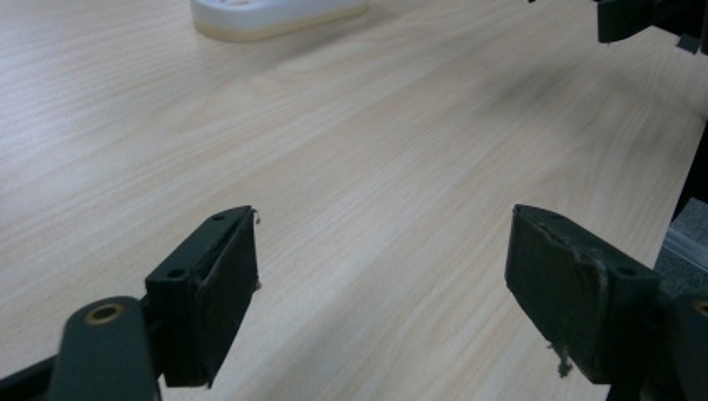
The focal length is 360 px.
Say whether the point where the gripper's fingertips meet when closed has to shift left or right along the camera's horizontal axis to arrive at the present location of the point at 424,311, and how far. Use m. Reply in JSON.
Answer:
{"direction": "right", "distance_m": 0.022}

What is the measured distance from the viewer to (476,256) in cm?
18.6

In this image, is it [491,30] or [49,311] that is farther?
[491,30]

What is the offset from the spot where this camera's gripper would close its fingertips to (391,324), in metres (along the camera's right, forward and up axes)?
(0.006, 0.042, -0.046)

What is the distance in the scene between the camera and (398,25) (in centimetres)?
33.6

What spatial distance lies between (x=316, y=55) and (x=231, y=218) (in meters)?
0.23

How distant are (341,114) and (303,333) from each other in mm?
145

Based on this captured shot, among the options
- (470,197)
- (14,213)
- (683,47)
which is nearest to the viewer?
(14,213)

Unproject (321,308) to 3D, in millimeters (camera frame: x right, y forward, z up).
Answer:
(-14, 156, -46)

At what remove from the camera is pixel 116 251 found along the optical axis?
157mm

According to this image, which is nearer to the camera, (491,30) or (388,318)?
(388,318)

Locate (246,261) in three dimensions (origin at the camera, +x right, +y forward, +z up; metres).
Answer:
(-0.025, 0.084, -0.014)

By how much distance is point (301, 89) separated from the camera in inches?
9.88

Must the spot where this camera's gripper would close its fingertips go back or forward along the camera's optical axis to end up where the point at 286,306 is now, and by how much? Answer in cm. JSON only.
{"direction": "forward", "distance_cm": 4.0}

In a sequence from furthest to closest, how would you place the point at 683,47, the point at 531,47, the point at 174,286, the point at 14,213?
the point at 683,47
the point at 531,47
the point at 14,213
the point at 174,286

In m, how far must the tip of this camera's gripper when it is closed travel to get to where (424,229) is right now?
0.08

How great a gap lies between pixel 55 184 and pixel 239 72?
0.13 meters

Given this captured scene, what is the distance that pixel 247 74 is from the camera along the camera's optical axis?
252 mm

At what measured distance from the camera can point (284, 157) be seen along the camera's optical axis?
20.8 cm

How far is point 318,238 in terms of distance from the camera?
0.18 meters

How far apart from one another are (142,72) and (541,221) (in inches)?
9.98

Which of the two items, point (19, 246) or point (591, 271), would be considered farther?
point (19, 246)

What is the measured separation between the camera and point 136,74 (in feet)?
0.77

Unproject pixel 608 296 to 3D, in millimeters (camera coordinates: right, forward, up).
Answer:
(45, 63, -17)

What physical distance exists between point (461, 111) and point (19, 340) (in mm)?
266

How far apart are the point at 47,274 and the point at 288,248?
0.318 feet

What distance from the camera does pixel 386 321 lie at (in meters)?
0.16
